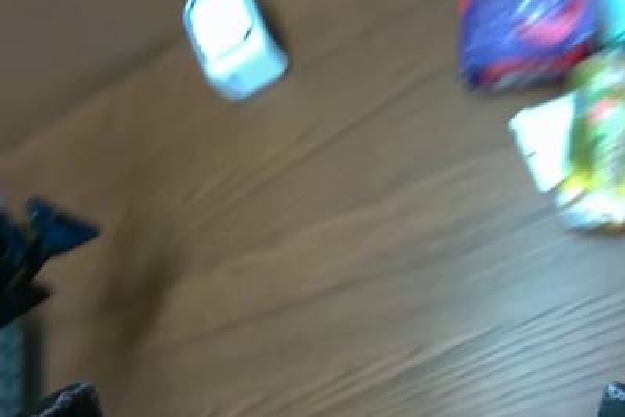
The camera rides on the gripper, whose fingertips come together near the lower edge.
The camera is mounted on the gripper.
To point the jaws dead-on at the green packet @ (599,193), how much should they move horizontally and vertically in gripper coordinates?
20.4 centimeters right, 7.8 centimeters down
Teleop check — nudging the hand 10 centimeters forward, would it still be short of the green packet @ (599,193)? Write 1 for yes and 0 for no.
1
